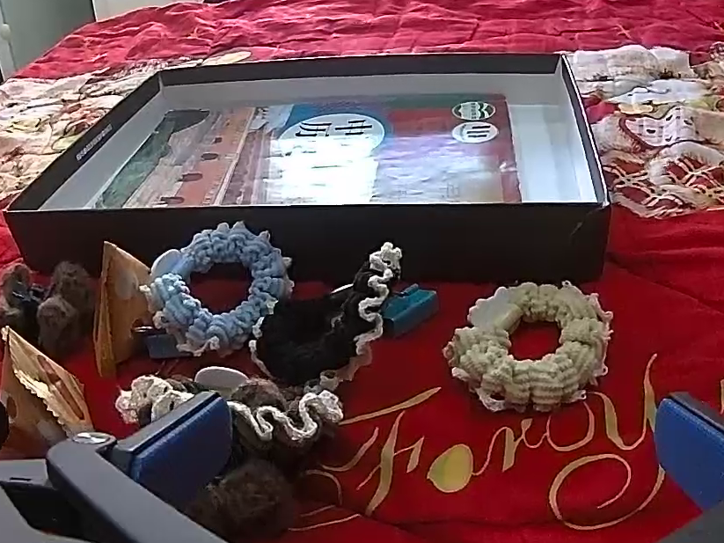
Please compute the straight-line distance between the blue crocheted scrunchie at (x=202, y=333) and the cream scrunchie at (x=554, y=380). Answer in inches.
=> 5 in.
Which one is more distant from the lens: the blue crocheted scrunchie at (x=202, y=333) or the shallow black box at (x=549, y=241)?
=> The shallow black box.
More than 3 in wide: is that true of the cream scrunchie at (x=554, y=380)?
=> No.
